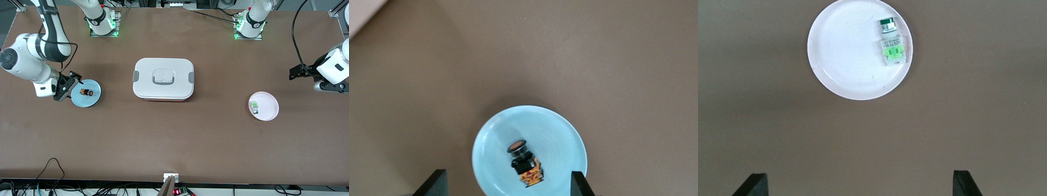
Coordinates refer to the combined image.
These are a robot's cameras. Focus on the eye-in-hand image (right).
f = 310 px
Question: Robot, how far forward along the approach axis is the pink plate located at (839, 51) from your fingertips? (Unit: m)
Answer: 0.406 m

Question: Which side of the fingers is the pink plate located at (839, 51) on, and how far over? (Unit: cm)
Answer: 6.8 cm left

